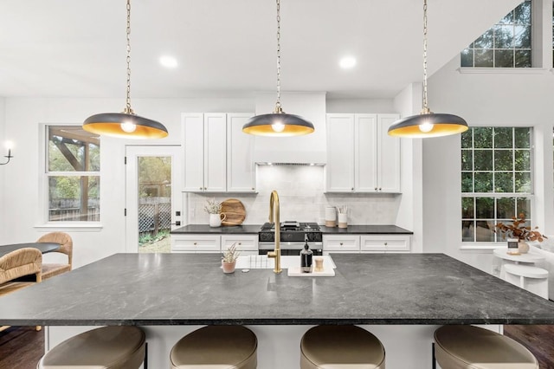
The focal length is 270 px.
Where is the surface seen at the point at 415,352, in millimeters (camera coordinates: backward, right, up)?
(-1481, 772, -930)

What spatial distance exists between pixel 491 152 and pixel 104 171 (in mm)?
5804

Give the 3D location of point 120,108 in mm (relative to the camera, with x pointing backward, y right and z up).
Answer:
(-3996, -2341, 1135)

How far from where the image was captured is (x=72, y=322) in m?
1.10

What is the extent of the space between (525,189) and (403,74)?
2.73m

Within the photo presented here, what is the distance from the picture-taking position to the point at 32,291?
141 centimetres

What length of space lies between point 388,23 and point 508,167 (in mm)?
3309

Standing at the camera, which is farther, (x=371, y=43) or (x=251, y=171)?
(x=251, y=171)

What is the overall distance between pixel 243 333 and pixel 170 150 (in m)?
3.29

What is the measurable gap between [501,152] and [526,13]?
7.01ft

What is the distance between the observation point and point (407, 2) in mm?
1915

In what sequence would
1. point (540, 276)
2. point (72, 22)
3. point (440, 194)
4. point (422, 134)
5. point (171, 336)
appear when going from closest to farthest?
point (171, 336) < point (422, 134) < point (72, 22) < point (540, 276) < point (440, 194)

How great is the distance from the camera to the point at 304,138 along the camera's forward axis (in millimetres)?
3570

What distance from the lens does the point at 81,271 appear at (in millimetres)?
1754

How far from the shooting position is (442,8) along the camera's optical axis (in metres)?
1.96

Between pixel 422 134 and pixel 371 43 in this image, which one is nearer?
pixel 422 134

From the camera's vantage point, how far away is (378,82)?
338 cm

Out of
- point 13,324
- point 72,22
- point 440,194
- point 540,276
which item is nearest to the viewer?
point 13,324

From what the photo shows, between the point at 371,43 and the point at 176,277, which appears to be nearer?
the point at 176,277

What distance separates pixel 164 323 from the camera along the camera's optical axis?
1.10 meters

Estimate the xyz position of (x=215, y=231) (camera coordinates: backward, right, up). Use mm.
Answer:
(-3400, -789, -602)

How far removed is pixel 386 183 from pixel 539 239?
1.85m

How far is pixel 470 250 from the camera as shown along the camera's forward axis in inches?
151
